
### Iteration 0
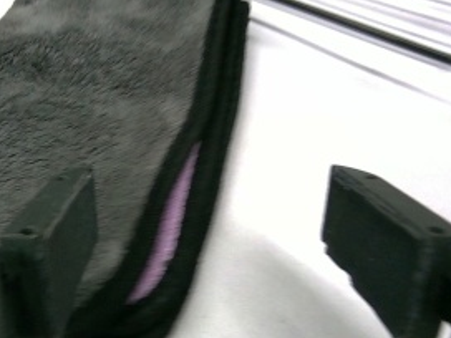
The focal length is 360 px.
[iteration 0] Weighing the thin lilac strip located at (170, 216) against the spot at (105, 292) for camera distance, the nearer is the spot at (105, 292).

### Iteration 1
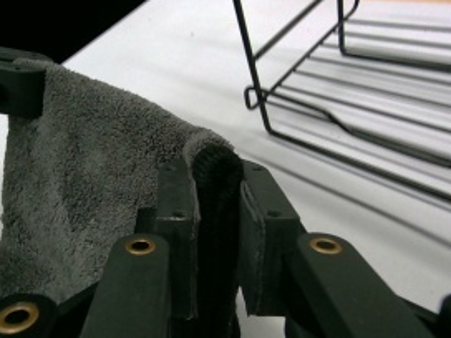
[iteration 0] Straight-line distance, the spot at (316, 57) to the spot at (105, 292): 165 millimeters.
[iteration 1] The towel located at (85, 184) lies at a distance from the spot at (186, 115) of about 189 millimeters.
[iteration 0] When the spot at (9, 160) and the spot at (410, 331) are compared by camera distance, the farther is the spot at (9, 160).
